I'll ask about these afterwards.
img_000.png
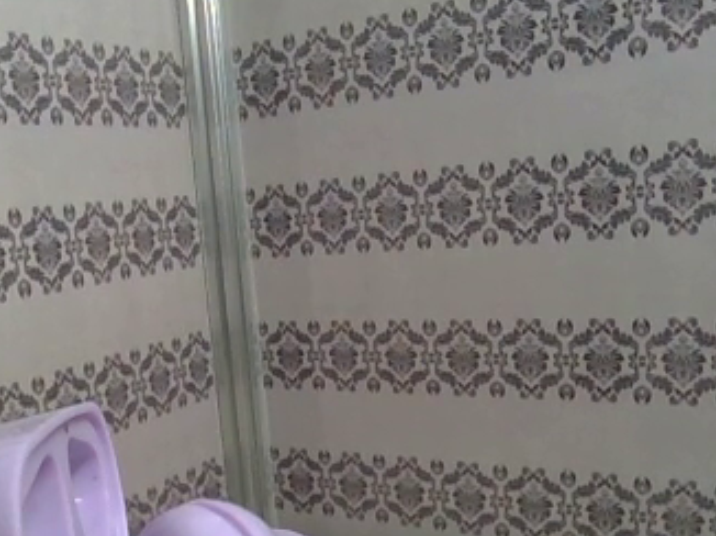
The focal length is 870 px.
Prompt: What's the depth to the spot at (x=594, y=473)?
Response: ~748 mm

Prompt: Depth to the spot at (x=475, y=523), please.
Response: ~801 mm

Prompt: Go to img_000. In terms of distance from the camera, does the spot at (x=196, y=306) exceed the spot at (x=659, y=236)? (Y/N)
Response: Y

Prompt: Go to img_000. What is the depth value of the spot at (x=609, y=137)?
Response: ~718 mm

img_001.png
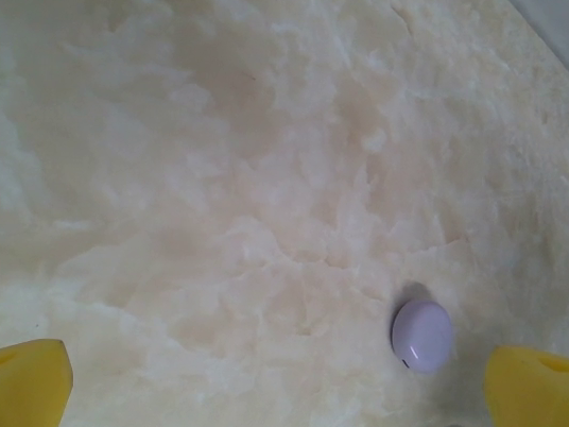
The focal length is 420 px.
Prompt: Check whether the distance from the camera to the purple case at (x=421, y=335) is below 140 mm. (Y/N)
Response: N

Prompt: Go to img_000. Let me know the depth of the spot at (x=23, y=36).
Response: ~677 mm

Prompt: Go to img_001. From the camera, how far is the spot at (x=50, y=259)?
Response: ~172 mm

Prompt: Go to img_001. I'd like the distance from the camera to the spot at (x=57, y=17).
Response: ~178 mm

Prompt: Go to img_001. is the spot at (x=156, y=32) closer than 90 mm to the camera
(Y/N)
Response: N

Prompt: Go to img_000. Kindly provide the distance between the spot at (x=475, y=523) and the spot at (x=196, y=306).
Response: ~340 mm

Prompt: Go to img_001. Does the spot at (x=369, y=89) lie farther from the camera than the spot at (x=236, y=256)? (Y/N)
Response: Y

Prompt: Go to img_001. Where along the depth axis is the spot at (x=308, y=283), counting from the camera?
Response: ~249 mm

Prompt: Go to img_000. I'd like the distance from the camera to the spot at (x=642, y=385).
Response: ~725 mm

